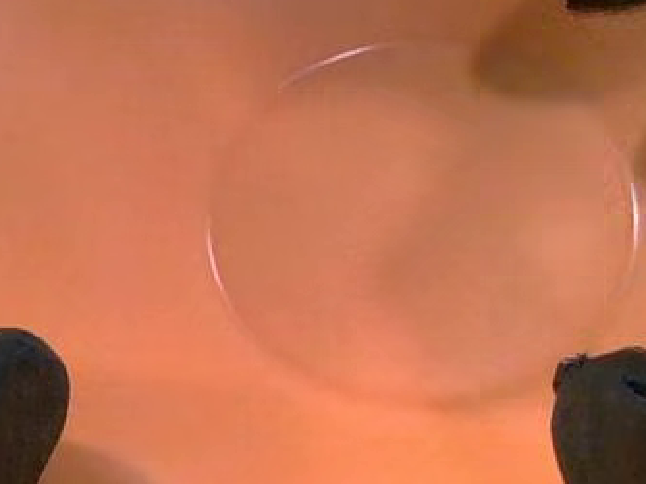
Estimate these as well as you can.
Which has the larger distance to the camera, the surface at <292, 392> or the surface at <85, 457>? surface at <292, 392>
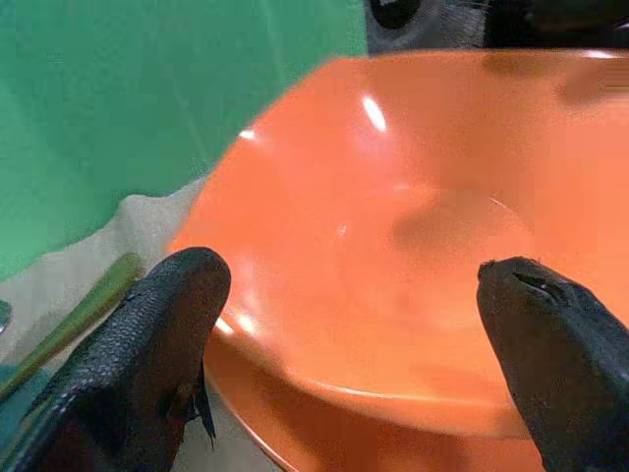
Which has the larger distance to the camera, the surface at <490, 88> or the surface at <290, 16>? surface at <290, 16>
